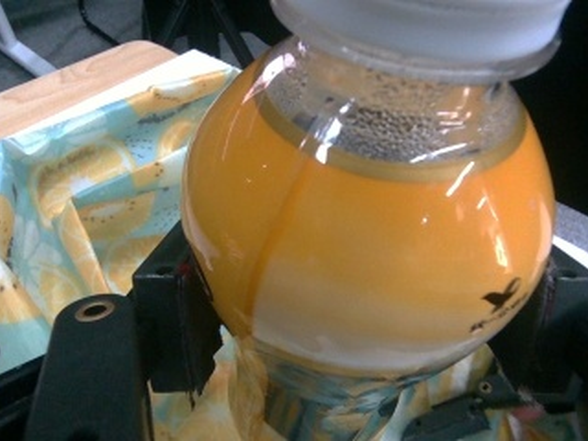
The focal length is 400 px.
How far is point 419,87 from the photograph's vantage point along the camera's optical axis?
0.055 meters

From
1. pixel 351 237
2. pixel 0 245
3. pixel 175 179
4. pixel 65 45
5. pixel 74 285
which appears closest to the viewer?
pixel 351 237

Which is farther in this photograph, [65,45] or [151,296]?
[65,45]

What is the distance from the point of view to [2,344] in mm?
118

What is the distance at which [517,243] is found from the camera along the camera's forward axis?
6.2 cm

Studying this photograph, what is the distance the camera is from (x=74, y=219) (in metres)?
0.151

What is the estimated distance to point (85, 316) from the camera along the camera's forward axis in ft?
0.226

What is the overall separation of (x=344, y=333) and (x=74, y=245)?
0.128m

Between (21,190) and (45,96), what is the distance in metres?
0.282

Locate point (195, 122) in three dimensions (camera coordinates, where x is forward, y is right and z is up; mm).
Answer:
(194, -47, 47)

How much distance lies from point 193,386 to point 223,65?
380 mm

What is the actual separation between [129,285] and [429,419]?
177mm

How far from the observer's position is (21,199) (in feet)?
0.506

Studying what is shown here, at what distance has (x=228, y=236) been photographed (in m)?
0.065

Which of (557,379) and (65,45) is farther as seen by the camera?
(65,45)

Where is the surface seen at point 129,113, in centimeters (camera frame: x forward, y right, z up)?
(17.2, -7.0, 4.6)

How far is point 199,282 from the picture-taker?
0.079 m

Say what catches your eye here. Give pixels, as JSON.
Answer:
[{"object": "bag", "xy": [76, 210]}]
